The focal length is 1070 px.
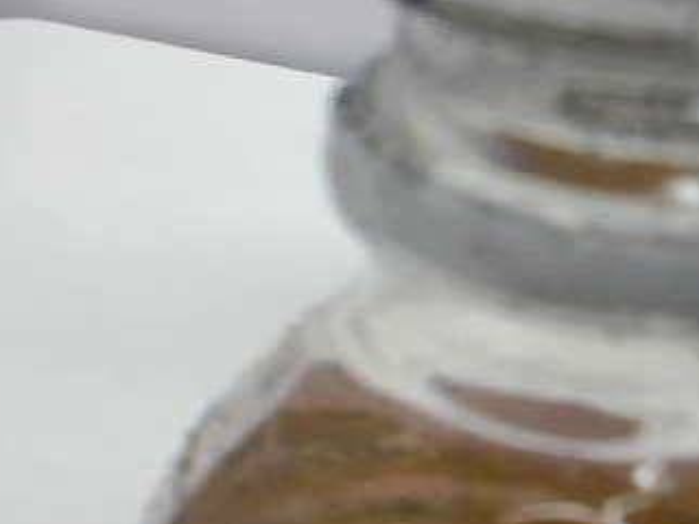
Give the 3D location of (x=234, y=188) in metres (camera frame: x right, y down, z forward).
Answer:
(-0.054, -0.035, 0.524)

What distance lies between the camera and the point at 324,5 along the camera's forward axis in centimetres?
69.1

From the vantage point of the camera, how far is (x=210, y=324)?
0.407m

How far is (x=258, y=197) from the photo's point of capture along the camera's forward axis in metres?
0.518

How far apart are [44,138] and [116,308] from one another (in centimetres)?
18.1

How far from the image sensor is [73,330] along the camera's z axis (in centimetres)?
39.7

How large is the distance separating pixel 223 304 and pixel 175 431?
0.283 ft

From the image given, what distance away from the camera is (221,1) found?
71.8 cm

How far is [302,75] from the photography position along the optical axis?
2.277 ft

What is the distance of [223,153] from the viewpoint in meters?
0.563

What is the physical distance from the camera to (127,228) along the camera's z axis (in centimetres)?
47.7

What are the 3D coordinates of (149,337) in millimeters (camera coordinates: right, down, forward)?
(-72, 27, 395)

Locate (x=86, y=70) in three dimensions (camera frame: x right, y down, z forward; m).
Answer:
(-0.156, -0.113, 0.669)

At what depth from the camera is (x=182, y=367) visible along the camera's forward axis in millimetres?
379

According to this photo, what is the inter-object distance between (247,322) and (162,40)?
0.385m
